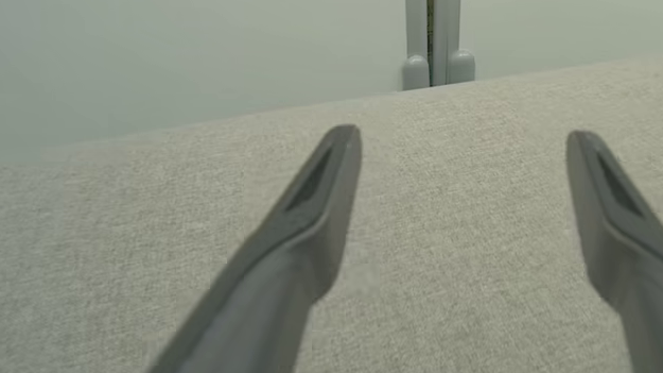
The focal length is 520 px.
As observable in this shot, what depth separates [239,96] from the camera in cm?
71.8

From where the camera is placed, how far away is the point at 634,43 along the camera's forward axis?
2.495 ft

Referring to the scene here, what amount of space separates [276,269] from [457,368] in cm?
11.2

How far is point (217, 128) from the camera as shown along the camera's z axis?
331mm

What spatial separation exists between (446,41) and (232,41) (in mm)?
290

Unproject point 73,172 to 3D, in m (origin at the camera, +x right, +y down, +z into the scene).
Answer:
(-0.132, -0.009, 0.303)

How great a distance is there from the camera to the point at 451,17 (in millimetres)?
700

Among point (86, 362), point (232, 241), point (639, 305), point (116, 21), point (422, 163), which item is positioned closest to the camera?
point (639, 305)

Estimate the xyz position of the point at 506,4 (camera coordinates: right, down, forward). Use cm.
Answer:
(25.0, -26.3, 69.7)

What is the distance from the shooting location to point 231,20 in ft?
2.16

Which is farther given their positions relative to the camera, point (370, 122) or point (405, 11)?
point (405, 11)

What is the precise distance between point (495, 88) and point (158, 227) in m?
0.22

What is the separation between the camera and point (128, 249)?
0.24 metres

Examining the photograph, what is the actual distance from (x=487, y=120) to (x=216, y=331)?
0.26 meters

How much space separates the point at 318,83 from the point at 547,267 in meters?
0.57

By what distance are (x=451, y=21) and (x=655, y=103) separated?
448 mm

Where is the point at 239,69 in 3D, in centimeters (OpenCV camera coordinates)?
(-11.7, -15.3, 69.8)

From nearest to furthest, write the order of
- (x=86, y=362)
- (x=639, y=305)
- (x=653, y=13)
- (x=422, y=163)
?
(x=639, y=305)
(x=86, y=362)
(x=422, y=163)
(x=653, y=13)

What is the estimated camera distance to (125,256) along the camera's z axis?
0.23 meters

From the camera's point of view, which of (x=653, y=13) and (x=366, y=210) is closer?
(x=366, y=210)

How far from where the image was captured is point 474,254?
0.675ft

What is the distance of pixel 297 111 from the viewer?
346 millimetres

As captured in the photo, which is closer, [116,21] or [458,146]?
[458,146]
